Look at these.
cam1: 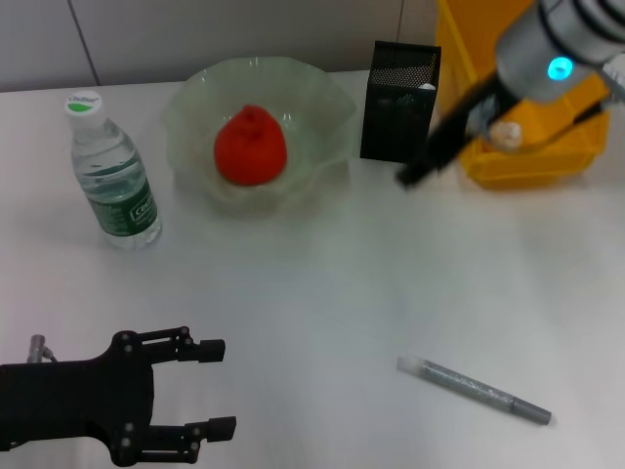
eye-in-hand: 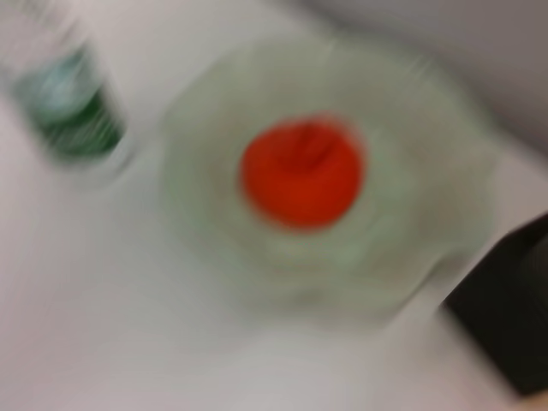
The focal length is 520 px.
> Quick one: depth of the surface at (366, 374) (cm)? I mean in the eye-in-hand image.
About 31.1 cm.
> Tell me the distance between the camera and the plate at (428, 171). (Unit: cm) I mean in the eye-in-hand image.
About 38.0 cm.
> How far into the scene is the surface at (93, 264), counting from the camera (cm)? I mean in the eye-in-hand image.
About 35.0 cm.
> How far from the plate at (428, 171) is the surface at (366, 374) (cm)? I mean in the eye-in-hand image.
About 15.4 cm.
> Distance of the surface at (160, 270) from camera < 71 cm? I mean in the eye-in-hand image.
Yes.
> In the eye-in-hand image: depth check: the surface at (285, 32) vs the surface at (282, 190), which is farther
The surface at (285, 32).
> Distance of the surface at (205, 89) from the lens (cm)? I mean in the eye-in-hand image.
About 38.1 cm.
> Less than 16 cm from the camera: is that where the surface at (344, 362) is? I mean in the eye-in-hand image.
No.
